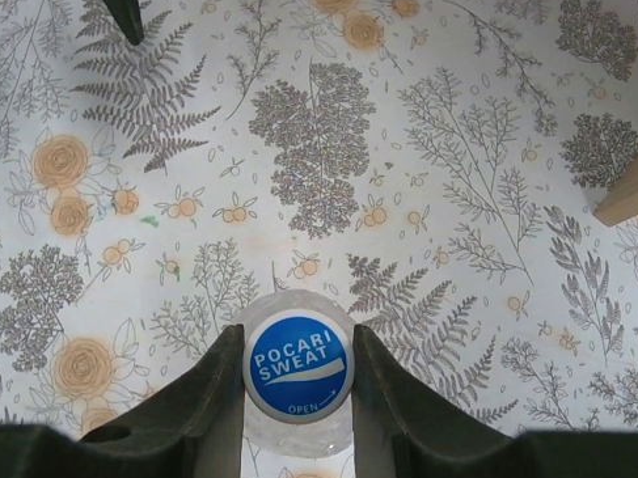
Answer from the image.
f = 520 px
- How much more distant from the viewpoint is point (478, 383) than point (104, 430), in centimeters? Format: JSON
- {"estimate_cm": 25.9}
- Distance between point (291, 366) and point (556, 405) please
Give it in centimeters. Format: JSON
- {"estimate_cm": 27.3}
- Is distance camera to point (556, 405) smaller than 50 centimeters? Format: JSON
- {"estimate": true}
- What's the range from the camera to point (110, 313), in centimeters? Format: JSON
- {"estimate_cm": 33.9}
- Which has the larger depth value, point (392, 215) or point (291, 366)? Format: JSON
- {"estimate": "point (392, 215)"}
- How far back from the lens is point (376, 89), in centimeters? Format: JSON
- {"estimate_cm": 38.1}
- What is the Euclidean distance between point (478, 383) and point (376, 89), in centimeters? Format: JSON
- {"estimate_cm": 21.7}
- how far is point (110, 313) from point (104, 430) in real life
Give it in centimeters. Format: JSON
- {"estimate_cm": 28.8}
